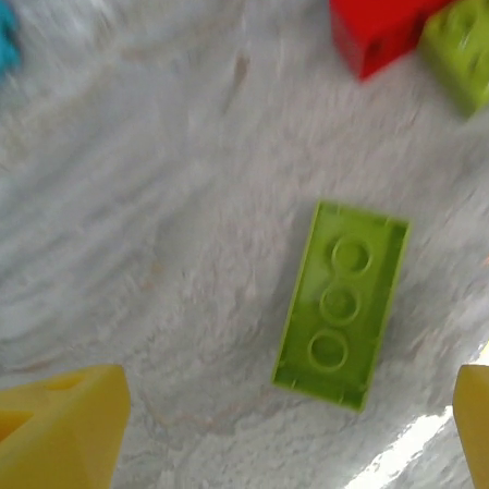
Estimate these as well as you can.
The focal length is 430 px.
Find a yellow-green brick and give the pixel. 342,305
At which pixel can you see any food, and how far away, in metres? I can't find the food in this picture.
